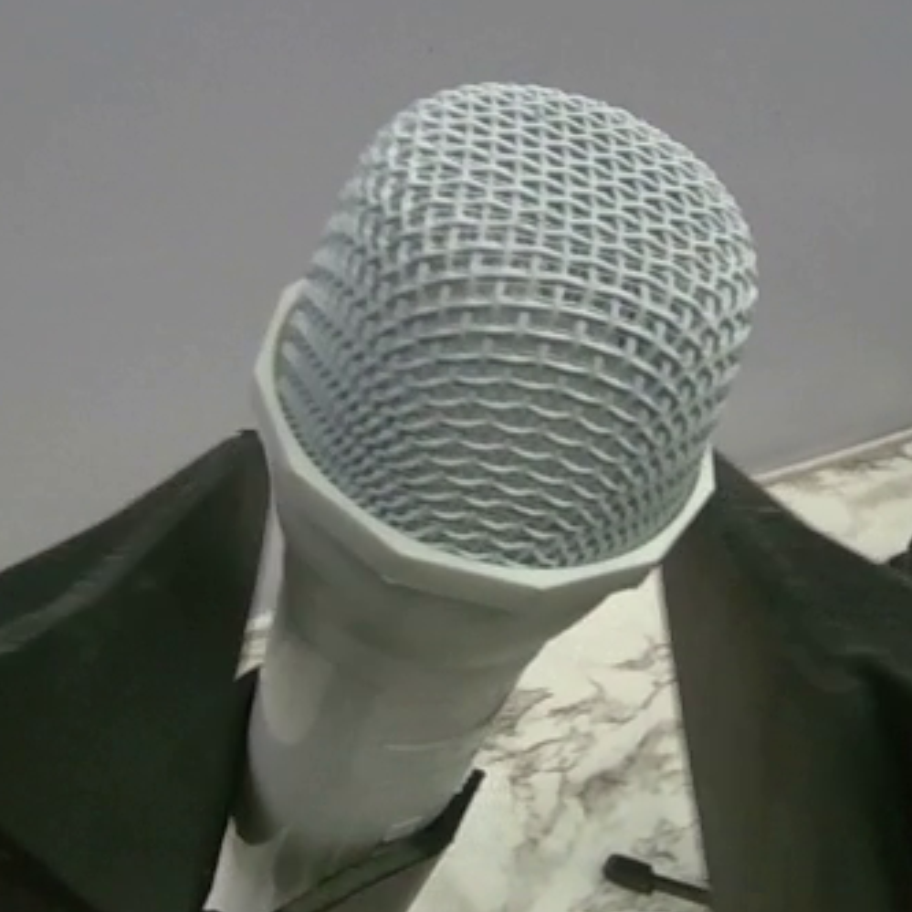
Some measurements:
### Does the white microphone measure wider than 80 mm across?
No.

